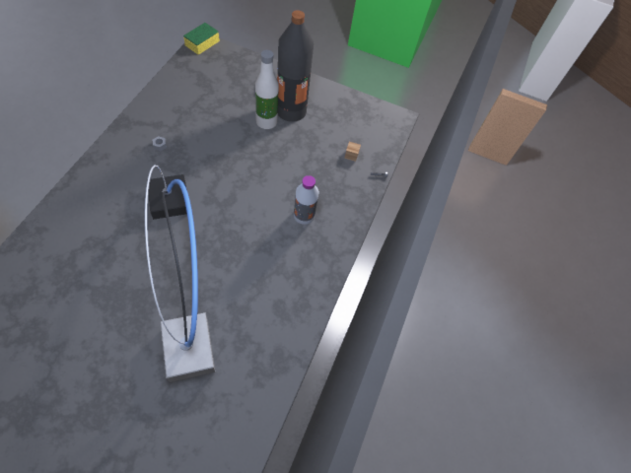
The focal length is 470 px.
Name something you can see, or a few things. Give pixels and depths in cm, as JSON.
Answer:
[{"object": "sponge", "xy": [201, 37], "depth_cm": 142.6}, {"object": "bottle", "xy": [294, 69], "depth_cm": 118.2}]

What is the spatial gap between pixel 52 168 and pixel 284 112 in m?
1.508

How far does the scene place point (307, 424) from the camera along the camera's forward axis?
71.18 inches

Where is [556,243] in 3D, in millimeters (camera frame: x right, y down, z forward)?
(1195, 37, 2329)

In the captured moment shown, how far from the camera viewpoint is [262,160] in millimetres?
1269

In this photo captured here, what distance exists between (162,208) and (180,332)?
31.7 cm

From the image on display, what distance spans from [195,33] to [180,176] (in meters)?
0.536

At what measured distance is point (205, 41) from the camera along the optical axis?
1431 mm

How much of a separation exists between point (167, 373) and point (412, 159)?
190.1 cm

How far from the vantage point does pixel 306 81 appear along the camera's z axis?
1233 millimetres

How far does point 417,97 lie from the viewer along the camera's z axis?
2.743 m

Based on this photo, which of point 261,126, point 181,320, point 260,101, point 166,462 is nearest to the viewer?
point 166,462

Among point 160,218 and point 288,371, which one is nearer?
point 288,371

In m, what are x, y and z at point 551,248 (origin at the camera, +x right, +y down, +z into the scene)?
(1.161, 0.061, 2.312)

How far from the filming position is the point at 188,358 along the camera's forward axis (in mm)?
951

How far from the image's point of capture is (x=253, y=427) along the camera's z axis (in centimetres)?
93.9

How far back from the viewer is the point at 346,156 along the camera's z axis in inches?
50.76

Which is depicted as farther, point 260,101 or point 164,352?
point 260,101
